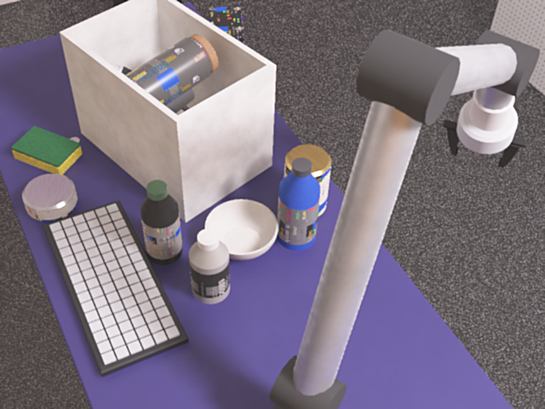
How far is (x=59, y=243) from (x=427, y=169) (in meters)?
1.74

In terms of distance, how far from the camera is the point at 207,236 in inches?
41.24

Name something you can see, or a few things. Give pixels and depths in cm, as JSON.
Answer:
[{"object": "bottle", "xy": [209, 267], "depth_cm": 105.4}, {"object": "bowl", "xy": [243, 227], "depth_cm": 121.6}]

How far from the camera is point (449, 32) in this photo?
10.601 feet

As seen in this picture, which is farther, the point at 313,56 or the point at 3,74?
the point at 313,56

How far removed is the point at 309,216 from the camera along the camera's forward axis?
1.14 meters

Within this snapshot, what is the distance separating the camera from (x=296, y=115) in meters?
2.83

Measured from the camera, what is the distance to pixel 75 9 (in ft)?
10.72

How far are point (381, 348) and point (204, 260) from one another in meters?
0.29

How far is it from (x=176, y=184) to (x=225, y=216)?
97 mm

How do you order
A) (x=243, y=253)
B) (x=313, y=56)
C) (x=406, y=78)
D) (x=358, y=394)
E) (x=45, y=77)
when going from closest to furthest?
(x=406, y=78) < (x=358, y=394) < (x=243, y=253) < (x=45, y=77) < (x=313, y=56)

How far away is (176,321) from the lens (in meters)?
1.08

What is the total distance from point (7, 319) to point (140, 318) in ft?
4.11

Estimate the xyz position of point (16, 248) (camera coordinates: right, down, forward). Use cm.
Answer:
(-81.4, 13.9, 234.9)

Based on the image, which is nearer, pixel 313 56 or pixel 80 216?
pixel 80 216

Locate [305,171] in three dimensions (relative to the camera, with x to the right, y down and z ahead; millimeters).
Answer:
(48, -48, 1085)

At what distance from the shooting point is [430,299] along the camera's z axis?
2.26 meters

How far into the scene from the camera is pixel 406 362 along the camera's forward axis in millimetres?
1059
